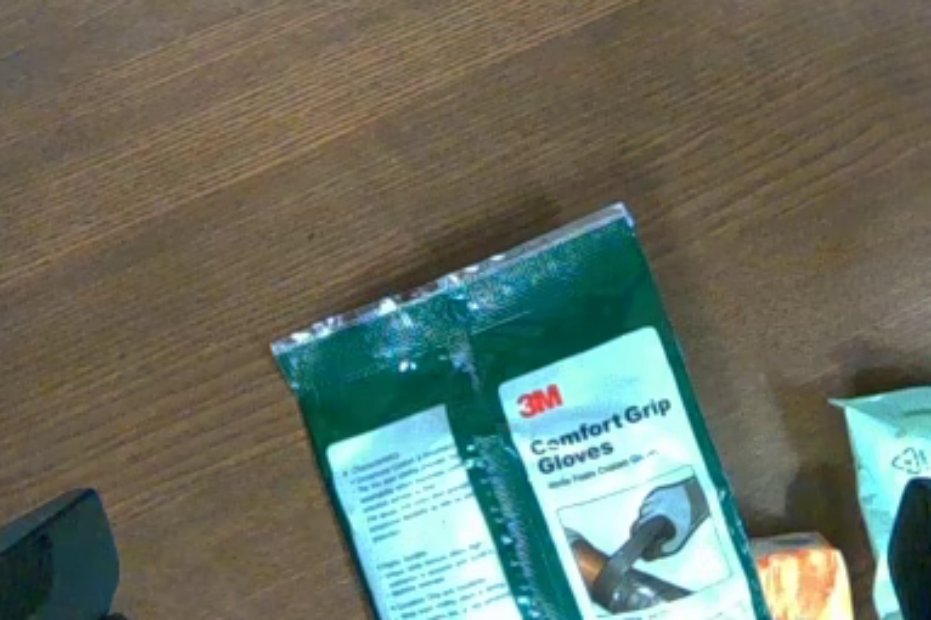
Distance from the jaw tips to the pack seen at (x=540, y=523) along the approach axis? 131 millimeters
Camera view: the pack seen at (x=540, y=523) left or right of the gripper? right
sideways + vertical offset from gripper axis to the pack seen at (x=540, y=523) 12 millimeters right and 132 millimeters down
